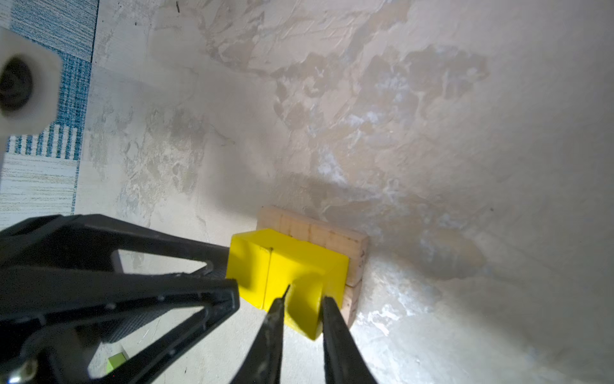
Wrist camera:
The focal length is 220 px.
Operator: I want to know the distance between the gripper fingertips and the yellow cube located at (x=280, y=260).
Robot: 0.9 inches
